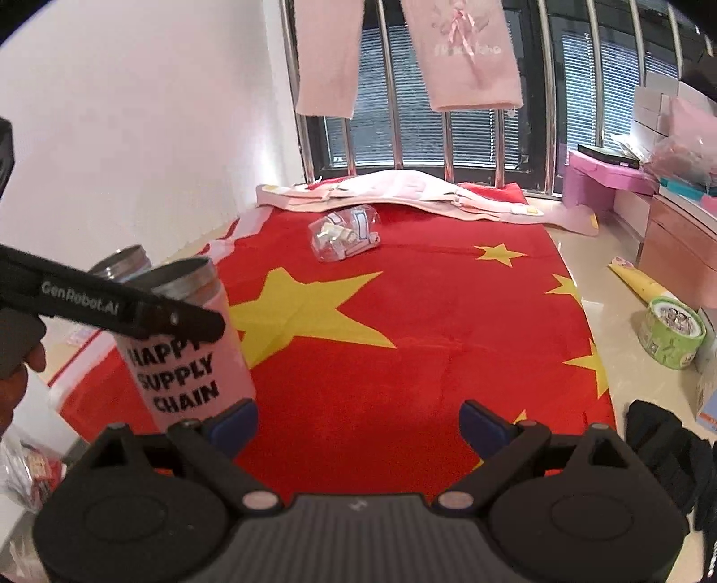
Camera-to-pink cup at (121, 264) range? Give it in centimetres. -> 27.3 centimetres
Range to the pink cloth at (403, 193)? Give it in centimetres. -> 67.0 centimetres
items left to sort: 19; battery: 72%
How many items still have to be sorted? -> There are 19 items left to sort.
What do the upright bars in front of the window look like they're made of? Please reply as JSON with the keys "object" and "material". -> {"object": "window bars", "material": "metal"}
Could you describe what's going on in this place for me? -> A red cloth with yellow stars is spread out in front of a barred window, with a clear bag and a long pale pink strip lying on it. A black gripper is in the foreground, and a pink container with dark lettering stands at the left. Pink clothing hangs above, and boxes and other odds and ends are piled along the right side.
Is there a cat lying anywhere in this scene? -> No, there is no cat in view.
